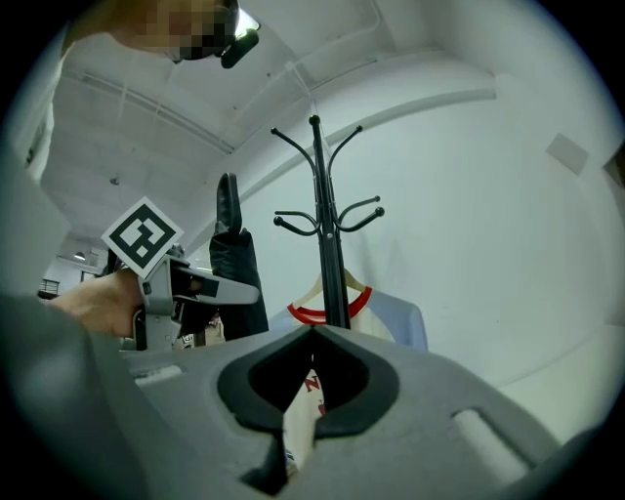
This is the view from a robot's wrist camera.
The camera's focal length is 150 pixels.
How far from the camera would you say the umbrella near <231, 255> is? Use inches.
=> ~7.5 inches
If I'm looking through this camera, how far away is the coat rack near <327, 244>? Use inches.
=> ~13.5 inches
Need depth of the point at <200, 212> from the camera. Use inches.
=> ~93.8 inches
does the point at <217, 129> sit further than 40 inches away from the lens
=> yes
